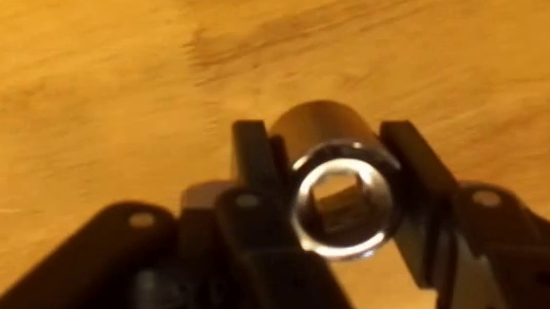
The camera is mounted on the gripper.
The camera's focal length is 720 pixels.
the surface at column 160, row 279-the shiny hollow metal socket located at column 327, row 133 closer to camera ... the surface at column 160, row 279
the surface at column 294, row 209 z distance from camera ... 15.0 centimeters
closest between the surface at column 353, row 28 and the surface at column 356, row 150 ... the surface at column 356, row 150
